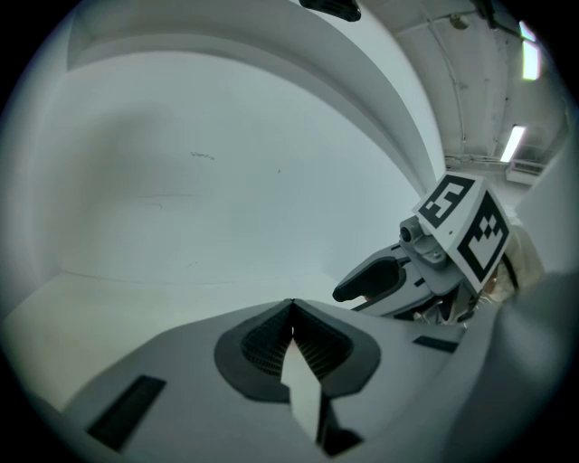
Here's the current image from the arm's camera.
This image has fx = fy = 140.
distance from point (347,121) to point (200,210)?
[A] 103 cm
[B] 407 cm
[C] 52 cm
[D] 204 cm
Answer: [C]
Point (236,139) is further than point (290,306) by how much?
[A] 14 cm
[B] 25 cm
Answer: [A]
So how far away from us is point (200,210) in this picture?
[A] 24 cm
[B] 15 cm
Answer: [A]
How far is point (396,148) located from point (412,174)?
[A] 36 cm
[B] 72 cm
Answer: [A]
